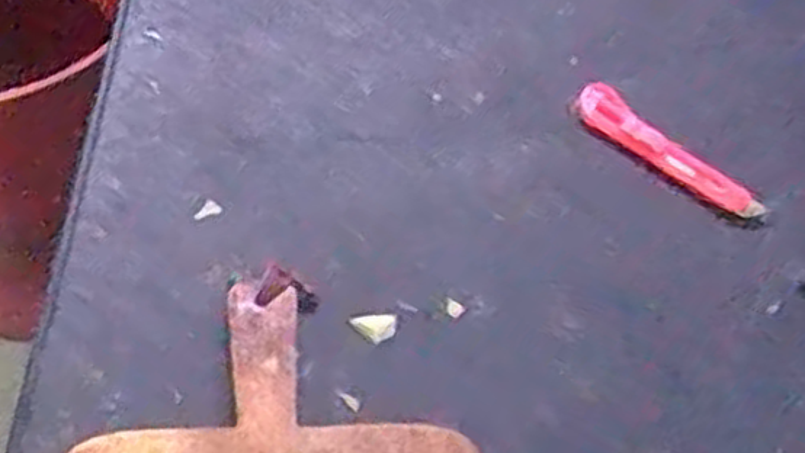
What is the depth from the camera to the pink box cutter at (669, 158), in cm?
74.5
